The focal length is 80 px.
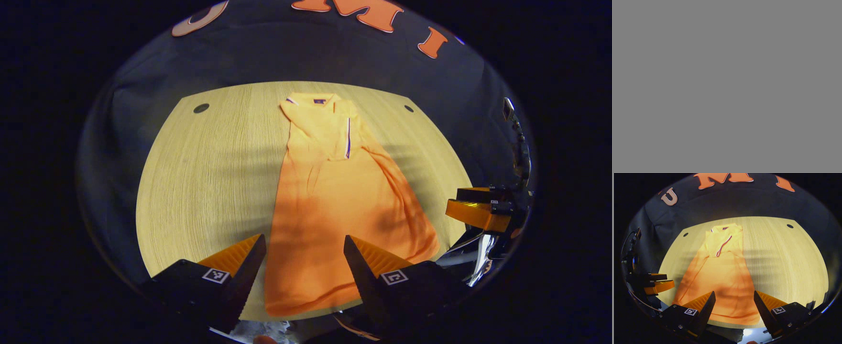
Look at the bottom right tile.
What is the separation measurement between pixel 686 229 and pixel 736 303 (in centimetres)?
78.7

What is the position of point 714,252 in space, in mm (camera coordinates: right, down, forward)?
(-57, -30, 328)

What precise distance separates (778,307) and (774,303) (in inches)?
0.81

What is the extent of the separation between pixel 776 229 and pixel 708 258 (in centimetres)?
42.0

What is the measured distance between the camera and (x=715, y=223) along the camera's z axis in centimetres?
54.2

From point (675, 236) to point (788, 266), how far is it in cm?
96.0

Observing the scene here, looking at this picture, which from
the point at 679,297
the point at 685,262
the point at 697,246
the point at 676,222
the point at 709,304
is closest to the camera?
the point at 709,304

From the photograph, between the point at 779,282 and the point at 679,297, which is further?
the point at 679,297

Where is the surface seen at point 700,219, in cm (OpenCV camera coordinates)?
(-24.9, -38.4, 56.0)

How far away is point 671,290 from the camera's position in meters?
0.275

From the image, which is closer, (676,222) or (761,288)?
(761,288)

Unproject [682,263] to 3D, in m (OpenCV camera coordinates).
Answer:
(-0.243, 0.029, 0.355)

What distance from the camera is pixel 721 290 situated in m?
0.232

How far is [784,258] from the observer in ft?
0.799

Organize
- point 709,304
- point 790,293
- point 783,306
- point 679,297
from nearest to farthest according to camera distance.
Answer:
point 783,306, point 709,304, point 790,293, point 679,297

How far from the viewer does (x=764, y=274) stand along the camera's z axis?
0.767ft

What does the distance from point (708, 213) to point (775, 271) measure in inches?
24.57

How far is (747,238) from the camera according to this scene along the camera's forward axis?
1.164 ft

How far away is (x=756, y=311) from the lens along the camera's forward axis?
16.3 centimetres

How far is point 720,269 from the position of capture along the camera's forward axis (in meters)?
0.280

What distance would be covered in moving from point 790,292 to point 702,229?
66.3 centimetres

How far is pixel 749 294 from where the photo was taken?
8.07 inches

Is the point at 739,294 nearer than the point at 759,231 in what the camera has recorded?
Yes
